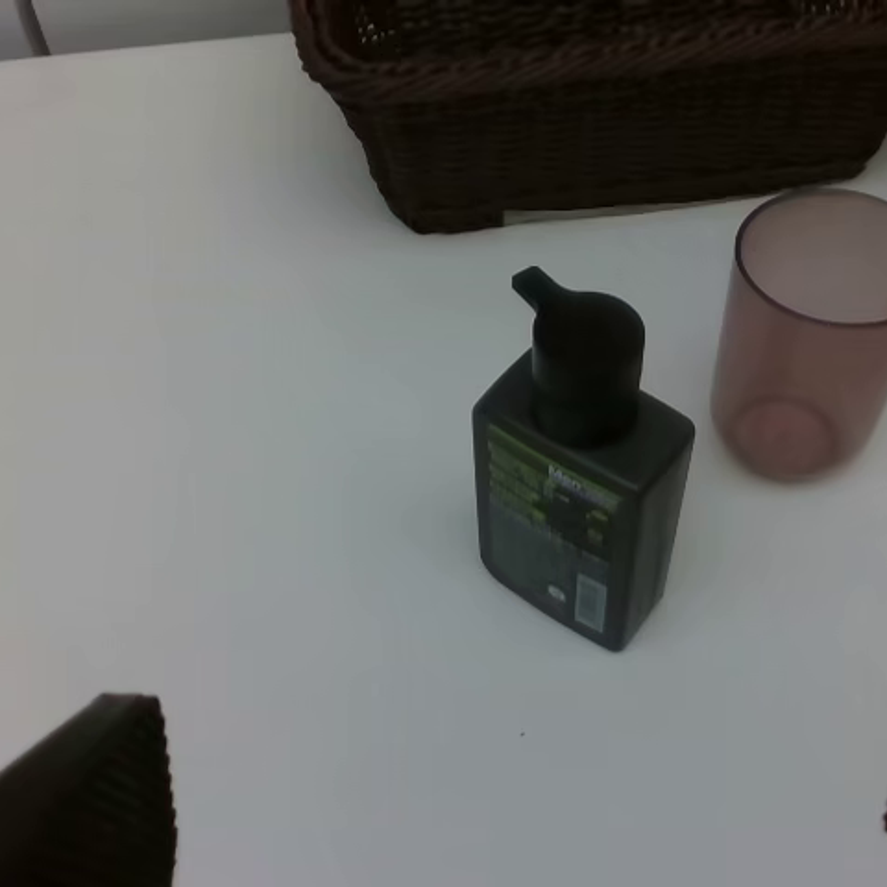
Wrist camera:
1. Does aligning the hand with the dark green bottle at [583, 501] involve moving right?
Yes.
